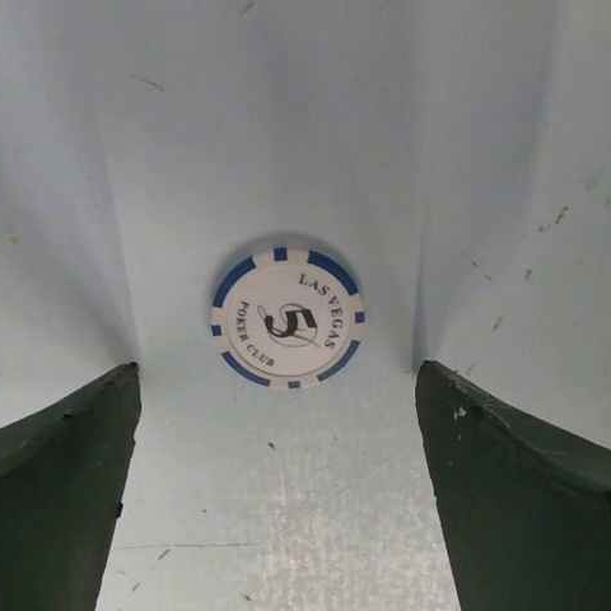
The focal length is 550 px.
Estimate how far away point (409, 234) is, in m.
0.14
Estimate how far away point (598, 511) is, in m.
0.06
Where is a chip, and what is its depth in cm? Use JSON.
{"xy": [287, 317], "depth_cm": 14.5}
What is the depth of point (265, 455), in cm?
16.4
